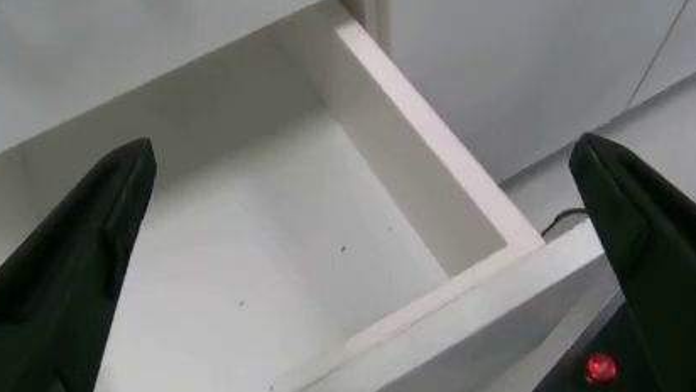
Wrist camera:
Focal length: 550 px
1. Along the viewing direction, how far away is point (571, 245)? Round it.
I'd estimate 30 cm.
2. Compute the depth of point (458, 257) in camera coordinates. Round it.
It's 40 cm away.
3. How far away from the viewer does point (538, 166) sit? Round it.
It's roughly 90 cm from the lens.
